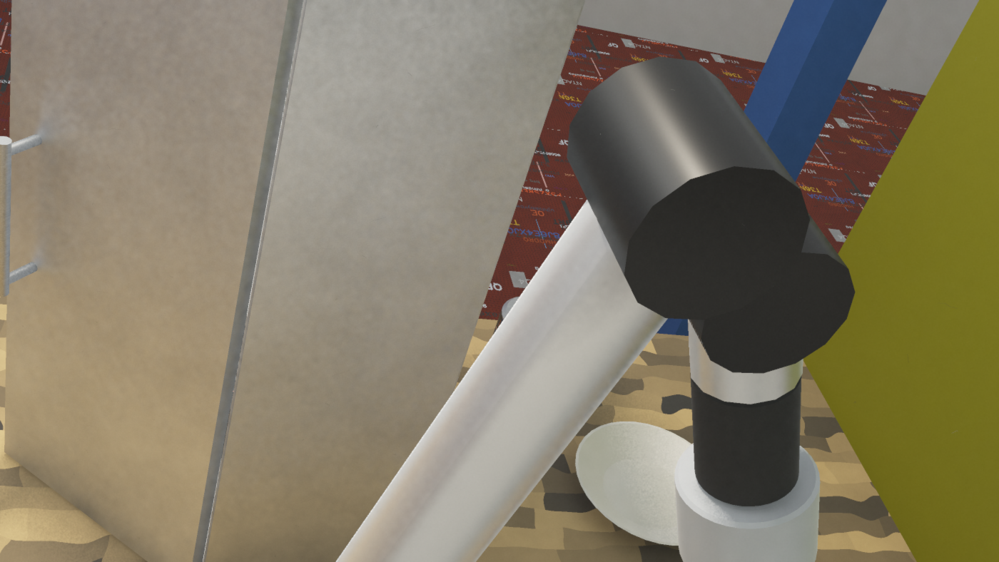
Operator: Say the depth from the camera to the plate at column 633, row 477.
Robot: The depth is 122.5 cm.
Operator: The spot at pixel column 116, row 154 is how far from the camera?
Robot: The depth is 78.3 cm.
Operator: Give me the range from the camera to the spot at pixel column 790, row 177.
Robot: I'd estimate 45.4 cm.
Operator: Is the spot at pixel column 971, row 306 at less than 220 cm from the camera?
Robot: Yep
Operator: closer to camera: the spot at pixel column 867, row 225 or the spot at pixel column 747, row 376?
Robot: That would be the spot at pixel column 747, row 376.
